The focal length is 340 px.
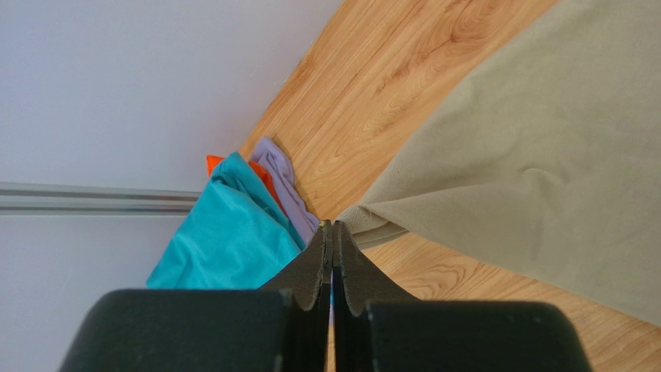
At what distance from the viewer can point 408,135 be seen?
32.3 cm

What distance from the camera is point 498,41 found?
0.269 m

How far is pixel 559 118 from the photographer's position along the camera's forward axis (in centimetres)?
23.4

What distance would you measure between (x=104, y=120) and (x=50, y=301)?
23.0cm

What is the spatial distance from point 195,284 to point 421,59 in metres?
0.370

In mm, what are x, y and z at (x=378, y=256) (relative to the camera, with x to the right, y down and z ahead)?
(44, 68, 340)

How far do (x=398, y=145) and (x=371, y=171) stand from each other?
4.0cm

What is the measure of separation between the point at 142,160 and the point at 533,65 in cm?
48.5

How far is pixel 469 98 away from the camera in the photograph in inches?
10.22

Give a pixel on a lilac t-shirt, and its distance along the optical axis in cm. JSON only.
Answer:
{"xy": [283, 182], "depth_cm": 41.9}

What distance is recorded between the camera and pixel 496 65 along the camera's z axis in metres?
0.255

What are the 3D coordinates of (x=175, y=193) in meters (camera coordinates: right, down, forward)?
(-0.269, 0.007, 0.564)

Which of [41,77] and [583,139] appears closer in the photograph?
[583,139]

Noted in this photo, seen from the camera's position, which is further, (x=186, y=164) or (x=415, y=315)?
(x=186, y=164)

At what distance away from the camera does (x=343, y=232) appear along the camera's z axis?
0.127 m

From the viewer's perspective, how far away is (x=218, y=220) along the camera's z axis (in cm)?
39.8

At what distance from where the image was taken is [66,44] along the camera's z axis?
0.315 metres

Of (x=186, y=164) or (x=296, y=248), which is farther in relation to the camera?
(x=186, y=164)
